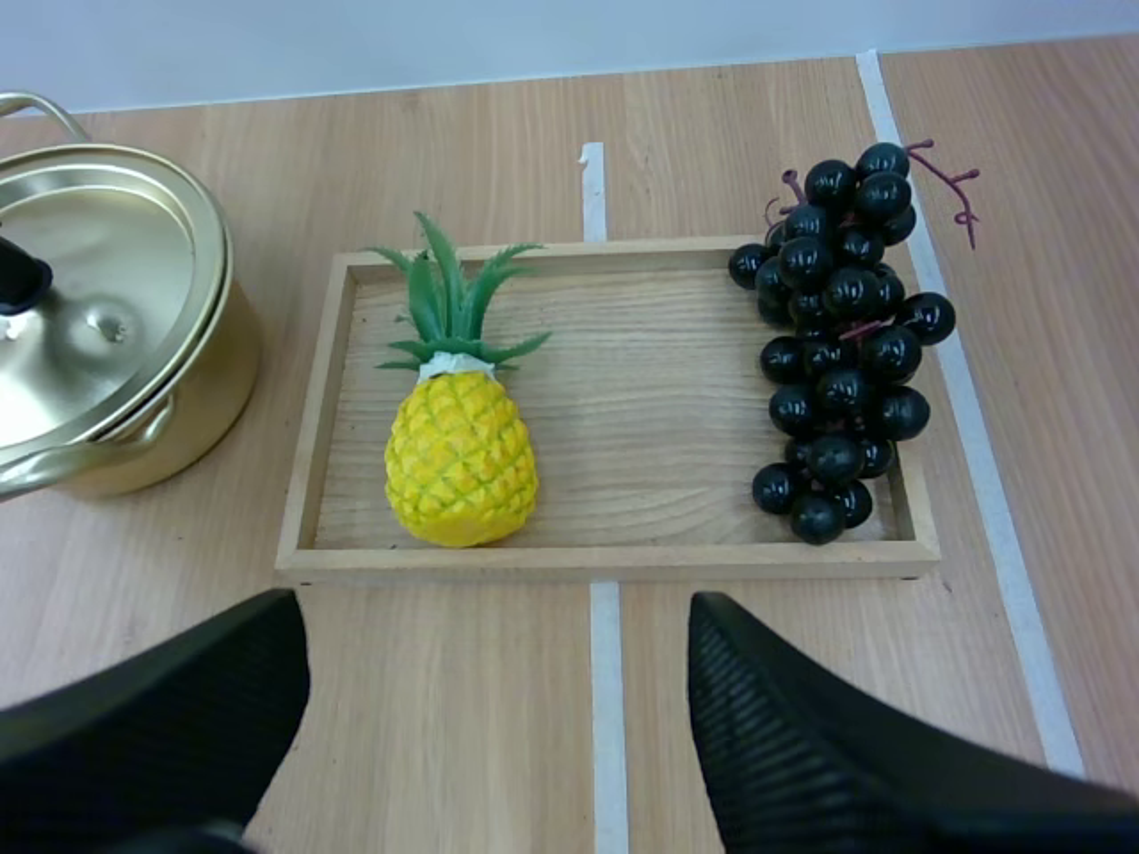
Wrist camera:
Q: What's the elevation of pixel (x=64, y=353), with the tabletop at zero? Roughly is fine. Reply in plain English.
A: Its height is 7 cm.
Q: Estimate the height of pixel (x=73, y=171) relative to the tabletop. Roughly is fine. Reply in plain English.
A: It's 7 cm up.
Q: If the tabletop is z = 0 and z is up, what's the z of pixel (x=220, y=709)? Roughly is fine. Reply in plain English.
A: Its height is 20 cm.
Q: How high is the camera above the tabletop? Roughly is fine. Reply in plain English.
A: It's 29 cm up.
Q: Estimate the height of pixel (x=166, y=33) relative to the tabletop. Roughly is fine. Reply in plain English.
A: Its height is 5 cm.
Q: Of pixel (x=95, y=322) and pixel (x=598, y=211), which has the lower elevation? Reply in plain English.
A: Pixel (x=598, y=211) is lower.
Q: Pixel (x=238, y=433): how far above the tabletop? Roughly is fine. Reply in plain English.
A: Its height is 0 cm.
